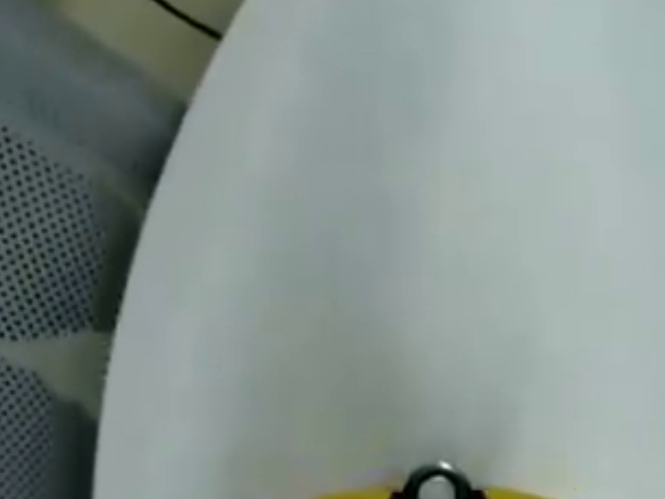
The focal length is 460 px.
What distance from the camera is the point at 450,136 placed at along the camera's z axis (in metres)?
0.147

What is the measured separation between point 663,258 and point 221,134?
0.159 meters

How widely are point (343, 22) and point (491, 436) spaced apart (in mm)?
162

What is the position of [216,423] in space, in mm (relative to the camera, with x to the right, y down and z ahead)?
(-37, 51, 131)

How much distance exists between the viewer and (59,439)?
0.139 m

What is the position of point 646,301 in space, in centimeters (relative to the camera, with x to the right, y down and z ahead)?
(9.5, 1.5, 11.7)

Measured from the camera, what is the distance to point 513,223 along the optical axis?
0.438 ft

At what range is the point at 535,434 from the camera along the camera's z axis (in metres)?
0.112

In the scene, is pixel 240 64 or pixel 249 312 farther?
pixel 240 64

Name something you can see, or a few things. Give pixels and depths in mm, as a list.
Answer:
- small washer [437,497]: 111 mm

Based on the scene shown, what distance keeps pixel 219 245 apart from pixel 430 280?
69mm

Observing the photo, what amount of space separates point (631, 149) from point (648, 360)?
0.243 feet

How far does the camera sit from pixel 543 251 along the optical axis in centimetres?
12.9

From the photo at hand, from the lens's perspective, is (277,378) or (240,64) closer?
(277,378)

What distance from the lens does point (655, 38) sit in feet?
0.489

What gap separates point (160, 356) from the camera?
141mm

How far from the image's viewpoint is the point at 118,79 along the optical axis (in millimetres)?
155

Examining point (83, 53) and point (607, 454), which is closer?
point (607, 454)
